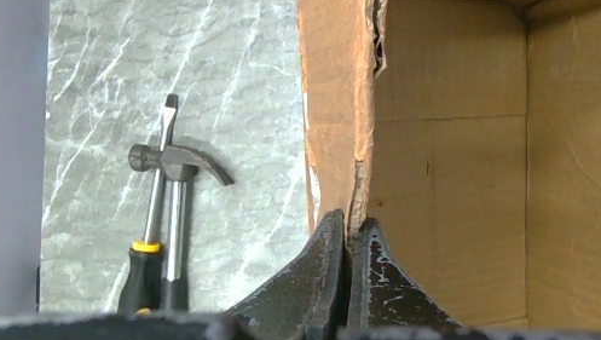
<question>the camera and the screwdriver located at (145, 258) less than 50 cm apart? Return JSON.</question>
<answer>{"value": true}</answer>
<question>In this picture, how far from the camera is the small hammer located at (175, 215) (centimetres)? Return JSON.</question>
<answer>{"value_cm": 35.7}</answer>
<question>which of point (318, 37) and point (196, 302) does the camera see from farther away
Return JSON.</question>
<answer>{"value": "point (196, 302)"}</answer>
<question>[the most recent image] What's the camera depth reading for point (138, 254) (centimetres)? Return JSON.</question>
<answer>{"value_cm": 35.7}</answer>
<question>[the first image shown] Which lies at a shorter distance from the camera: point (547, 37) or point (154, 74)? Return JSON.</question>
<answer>{"value": "point (547, 37)"}</answer>
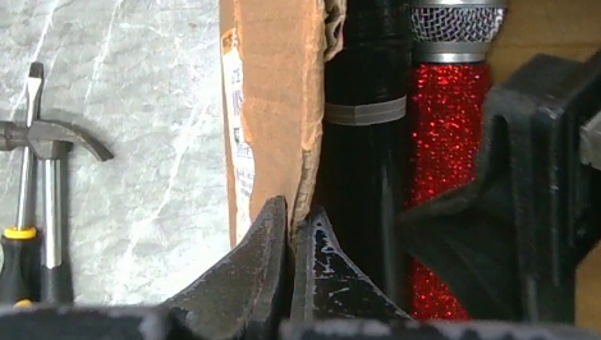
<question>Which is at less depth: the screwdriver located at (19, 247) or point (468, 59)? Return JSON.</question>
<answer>{"value": "point (468, 59)"}</answer>
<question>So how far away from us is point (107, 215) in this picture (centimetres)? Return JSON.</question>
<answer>{"value_cm": 34.1}</answer>
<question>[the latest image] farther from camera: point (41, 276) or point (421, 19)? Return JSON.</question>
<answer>{"value": "point (41, 276)"}</answer>
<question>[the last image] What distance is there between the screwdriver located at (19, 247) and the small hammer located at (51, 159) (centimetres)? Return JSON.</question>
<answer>{"value_cm": 5.6}</answer>
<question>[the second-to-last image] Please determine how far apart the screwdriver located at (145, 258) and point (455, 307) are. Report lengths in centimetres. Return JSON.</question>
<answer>{"value_cm": 20.1}</answer>
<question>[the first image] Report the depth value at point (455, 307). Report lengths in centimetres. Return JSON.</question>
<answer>{"value_cm": 27.7}</answer>
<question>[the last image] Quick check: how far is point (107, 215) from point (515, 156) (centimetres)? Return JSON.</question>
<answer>{"value_cm": 27.9}</answer>
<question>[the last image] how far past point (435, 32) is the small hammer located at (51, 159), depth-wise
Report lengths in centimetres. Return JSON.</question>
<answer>{"value_cm": 9.1}</answer>
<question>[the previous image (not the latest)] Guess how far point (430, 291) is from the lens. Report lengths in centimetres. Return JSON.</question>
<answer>{"value_cm": 27.3}</answer>
